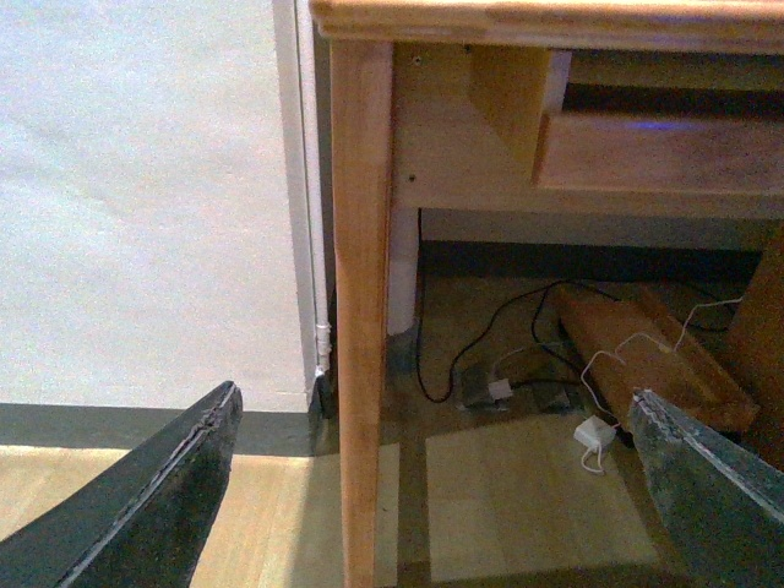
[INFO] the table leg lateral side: left
